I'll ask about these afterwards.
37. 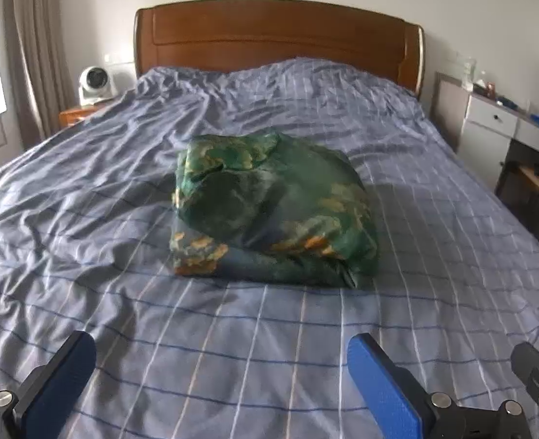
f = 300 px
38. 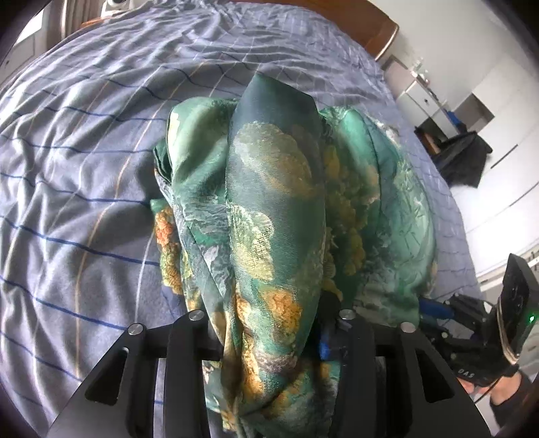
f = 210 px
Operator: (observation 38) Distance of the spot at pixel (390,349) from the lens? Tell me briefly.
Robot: The depth of the spot at pixel (390,349) is 6.3 centimeters.
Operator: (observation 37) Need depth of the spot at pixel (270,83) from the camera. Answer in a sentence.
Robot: The photo places the spot at pixel (270,83) at a depth of 140.8 centimeters.
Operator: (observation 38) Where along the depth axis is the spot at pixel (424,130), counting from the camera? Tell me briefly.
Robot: The depth of the spot at pixel (424,130) is 156.7 centimeters.
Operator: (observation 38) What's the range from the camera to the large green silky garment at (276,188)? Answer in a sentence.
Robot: The photo places the large green silky garment at (276,188) at a depth of 7.3 centimeters.
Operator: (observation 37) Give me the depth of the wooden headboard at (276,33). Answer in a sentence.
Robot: The camera's distance to the wooden headboard at (276,33) comes out to 155.8 centimeters.
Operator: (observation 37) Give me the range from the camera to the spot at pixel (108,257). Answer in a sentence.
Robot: The estimated depth of the spot at pixel (108,257) from the camera is 36.0 centimeters.
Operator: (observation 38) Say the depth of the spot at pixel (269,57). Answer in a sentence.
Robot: The camera's distance to the spot at pixel (269,57) comes out to 40.5 centimeters.
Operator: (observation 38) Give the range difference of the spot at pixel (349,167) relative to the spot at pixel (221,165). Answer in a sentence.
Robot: The depth of the spot at pixel (349,167) minus the depth of the spot at pixel (221,165) comes out to 3.7 centimeters.
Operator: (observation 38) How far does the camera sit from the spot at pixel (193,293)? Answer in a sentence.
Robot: Judging by eye, the spot at pixel (193,293) is 9.9 centimeters from the camera.
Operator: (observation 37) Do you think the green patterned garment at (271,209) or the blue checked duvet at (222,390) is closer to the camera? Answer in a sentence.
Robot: Checking the green patterned garment at (271,209) against the blue checked duvet at (222,390), the one with less depth is the blue checked duvet.
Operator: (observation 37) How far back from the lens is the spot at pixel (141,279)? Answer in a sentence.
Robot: The estimated depth of the spot at pixel (141,279) from the camera is 34.4 centimeters.
